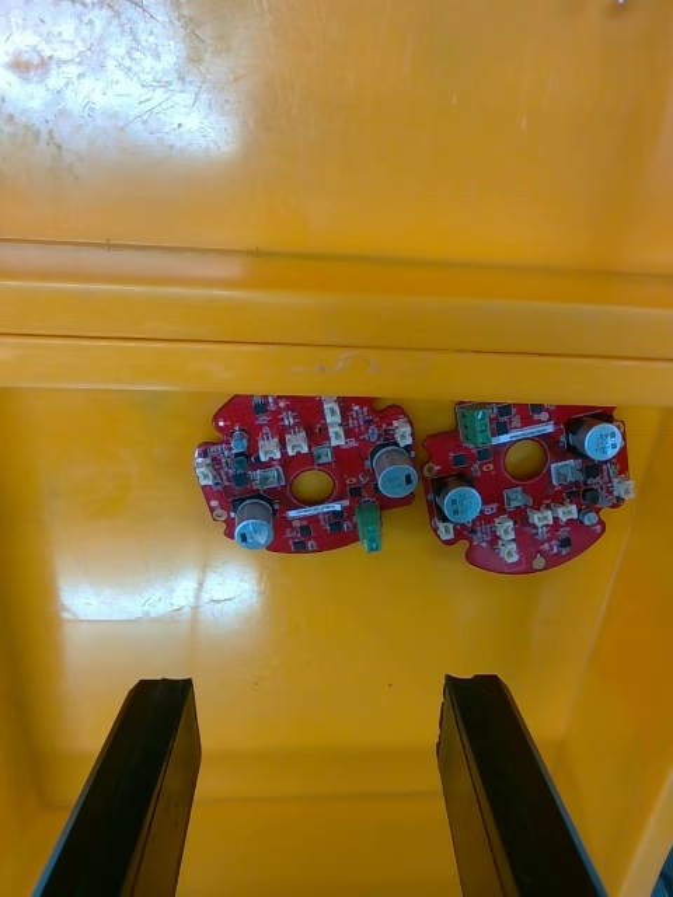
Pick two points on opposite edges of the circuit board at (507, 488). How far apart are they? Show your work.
True span: about 9.2 cm
Edges: (424, 488), (633, 488)
Span in pixels = 633 - 424 = 209 px
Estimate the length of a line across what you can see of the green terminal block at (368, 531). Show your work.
True span: about 2.1 cm
Edges: (368, 503), (368, 551)
Span in pixels = 551 - 503 = 48 px
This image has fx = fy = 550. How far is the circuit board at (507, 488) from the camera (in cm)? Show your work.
Depth = focal length * true span / span in pixels = 550 * 9.2 / 209 = 24.2 cm
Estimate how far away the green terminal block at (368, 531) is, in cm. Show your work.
Depth = focal length * true span / span in pixels = 550 * 2.1 / 48 = 24.1 cm
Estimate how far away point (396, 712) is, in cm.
30.3
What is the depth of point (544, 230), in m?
0.21
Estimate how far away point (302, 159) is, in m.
0.20
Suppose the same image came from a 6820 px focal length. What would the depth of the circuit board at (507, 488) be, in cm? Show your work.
Depth = focal length * true span / span in pixels = 6820 * 9.2 / 209 = 300.2 cm
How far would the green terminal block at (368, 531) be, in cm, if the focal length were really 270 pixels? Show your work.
Depth = focal length * true span / span in pixels = 270 * 2.1 / 48 = 11.8 cm
